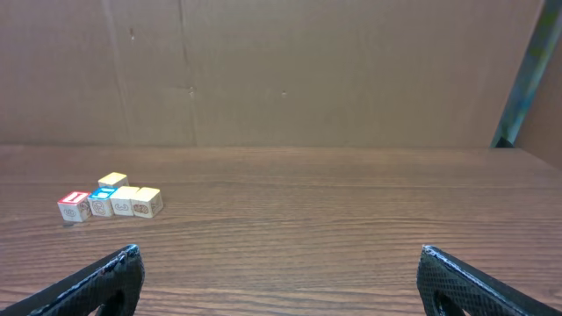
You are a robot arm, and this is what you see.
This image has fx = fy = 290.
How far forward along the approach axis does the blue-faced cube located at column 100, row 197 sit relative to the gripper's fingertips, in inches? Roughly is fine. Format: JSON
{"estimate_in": 10}
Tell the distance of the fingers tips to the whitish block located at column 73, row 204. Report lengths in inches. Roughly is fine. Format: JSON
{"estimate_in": 16}
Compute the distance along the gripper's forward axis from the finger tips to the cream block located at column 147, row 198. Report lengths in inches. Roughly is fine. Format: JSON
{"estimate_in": 10}
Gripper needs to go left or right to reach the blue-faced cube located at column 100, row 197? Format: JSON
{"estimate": "left"}
